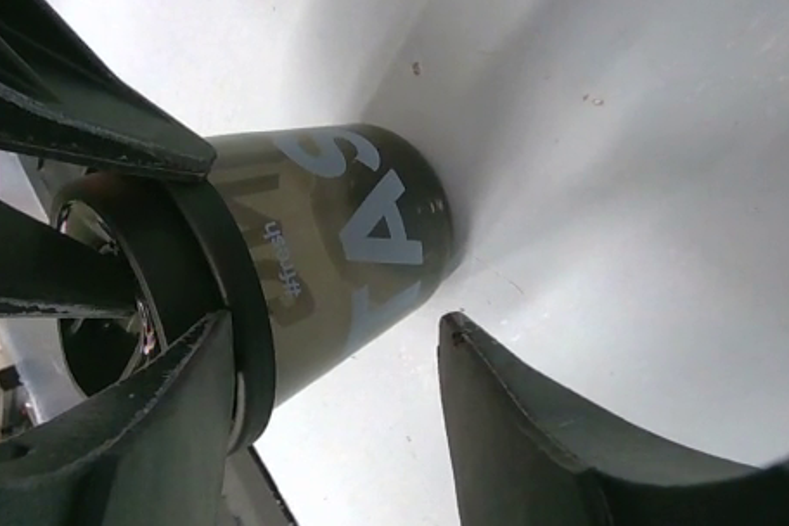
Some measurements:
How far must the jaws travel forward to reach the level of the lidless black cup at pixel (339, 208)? Looks like 1.5 in.
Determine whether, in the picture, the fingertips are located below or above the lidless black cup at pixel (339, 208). In the picture, the fingertips are below the lidless black cup at pixel (339, 208).
